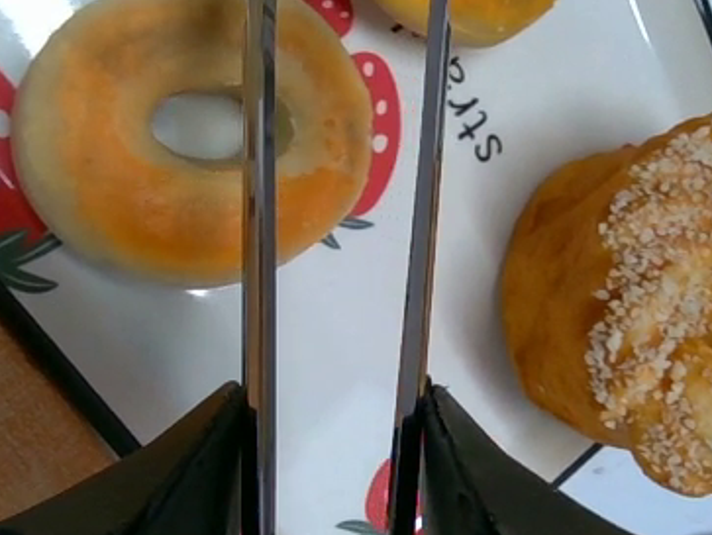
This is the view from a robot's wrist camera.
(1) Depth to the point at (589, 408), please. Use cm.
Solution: Roughly 24.0 centimeters
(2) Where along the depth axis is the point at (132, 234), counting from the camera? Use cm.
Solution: Roughly 19.9 centimeters
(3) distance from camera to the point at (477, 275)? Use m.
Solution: Roughly 0.287 meters
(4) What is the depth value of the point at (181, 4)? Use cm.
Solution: Roughly 19.7 centimeters
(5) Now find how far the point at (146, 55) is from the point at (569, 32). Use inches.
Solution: Roughly 6.5 inches
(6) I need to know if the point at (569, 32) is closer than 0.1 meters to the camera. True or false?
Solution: False
